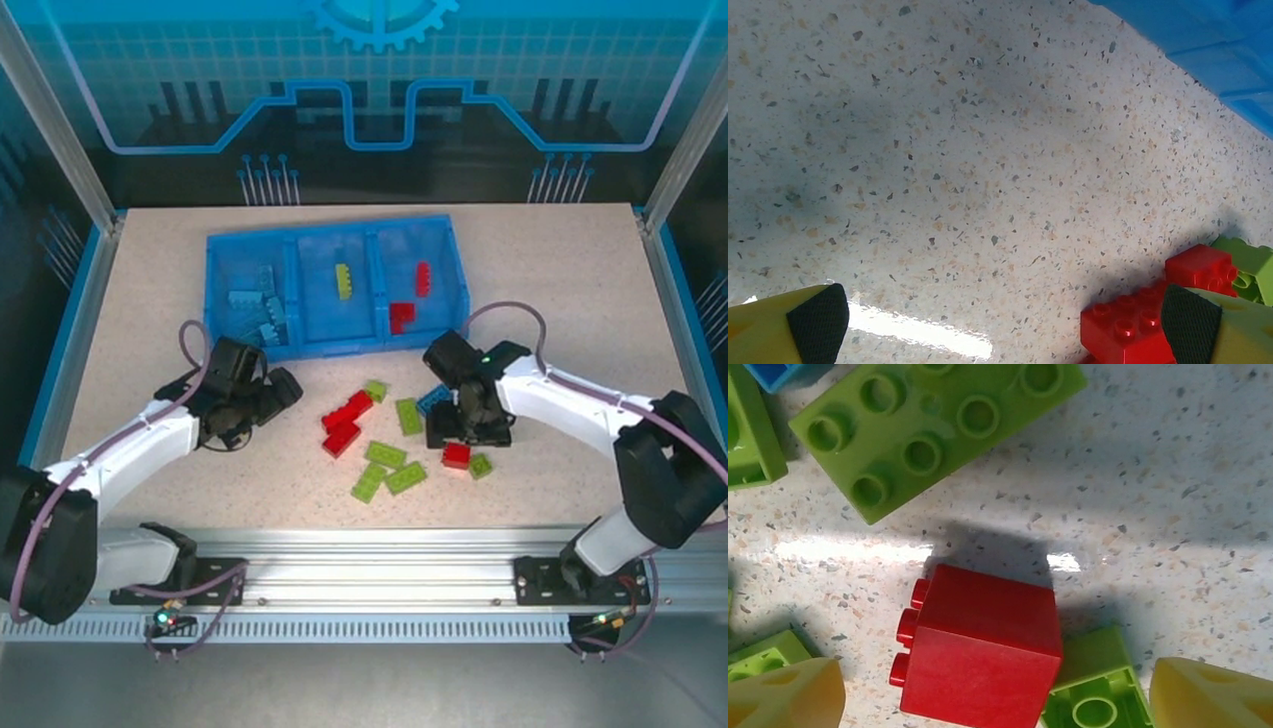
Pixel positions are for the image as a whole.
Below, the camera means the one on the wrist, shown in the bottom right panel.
**Question:** Grasp planning: width of the red brick @ (x=980, y=650) in mm? No need to be exact. Write numbers in words.
**Answer:** forty-four millimetres

**Question:** I want to know how far the red brick @ (x=980, y=650) is from the camera. Report lengths in mm. No need to be exact. Write numbers in words.
**Answer:** one hundred five millimetres

